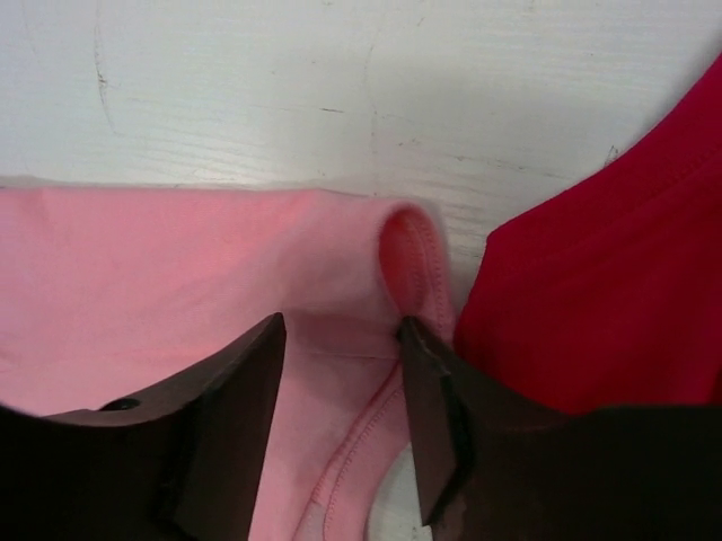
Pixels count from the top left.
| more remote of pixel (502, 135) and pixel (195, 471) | Pixel (502, 135). |
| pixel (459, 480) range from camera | 6.7 cm. |
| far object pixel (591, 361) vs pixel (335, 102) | Pixel (335, 102). |
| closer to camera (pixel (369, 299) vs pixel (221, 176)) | Pixel (369, 299). |
